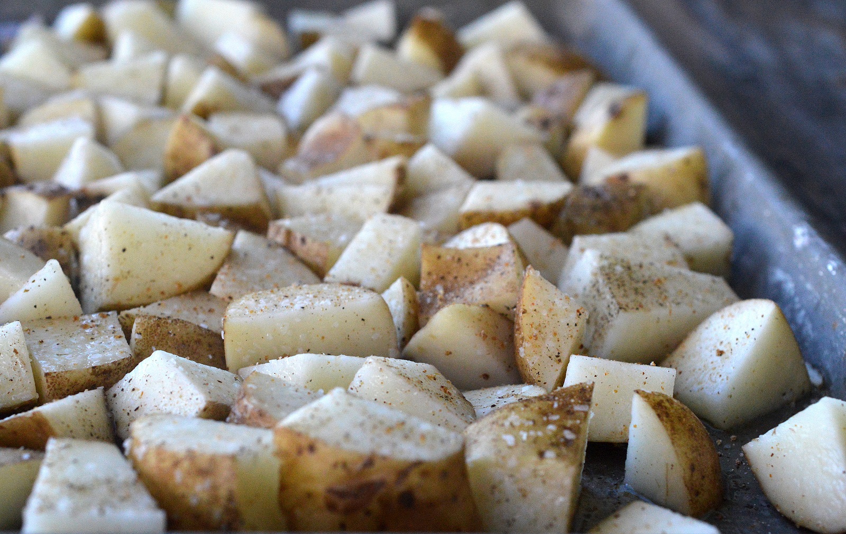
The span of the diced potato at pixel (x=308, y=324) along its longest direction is 1 inch.
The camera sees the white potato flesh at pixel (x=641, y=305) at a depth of 9 inches.
